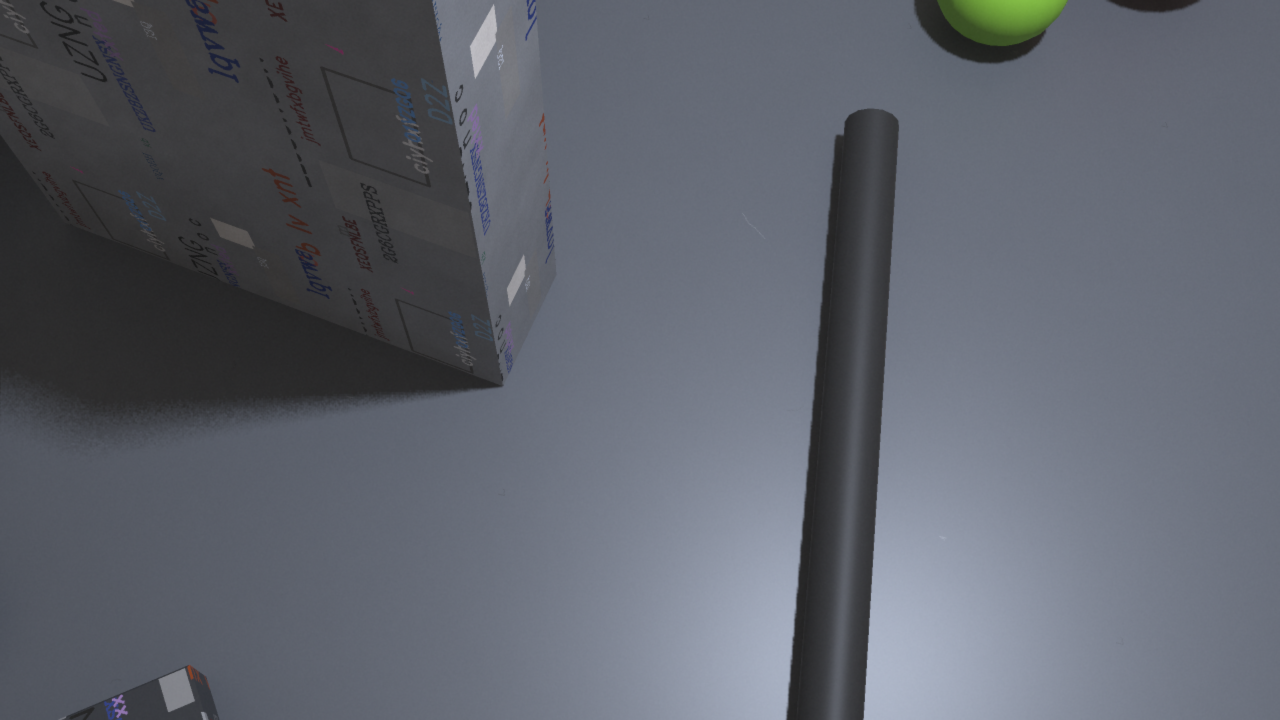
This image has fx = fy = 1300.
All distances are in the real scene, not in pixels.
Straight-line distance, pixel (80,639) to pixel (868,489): 31 cm.
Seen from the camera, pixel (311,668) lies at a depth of 50 cm.
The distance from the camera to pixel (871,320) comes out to 54 cm.
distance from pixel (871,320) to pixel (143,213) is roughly 30 cm
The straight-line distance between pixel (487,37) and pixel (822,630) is 25 cm.
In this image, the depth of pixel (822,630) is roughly 49 cm.
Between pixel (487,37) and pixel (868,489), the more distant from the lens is pixel (868,489).
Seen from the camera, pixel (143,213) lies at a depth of 54 cm.
